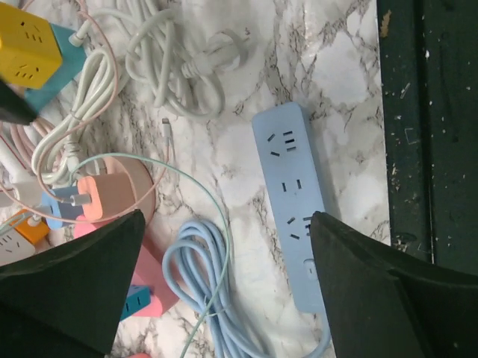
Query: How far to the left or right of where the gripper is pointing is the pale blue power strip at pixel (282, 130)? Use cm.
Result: 4.0 centimetres right
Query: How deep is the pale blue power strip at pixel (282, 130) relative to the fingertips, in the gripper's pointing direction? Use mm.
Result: 101 millimetres
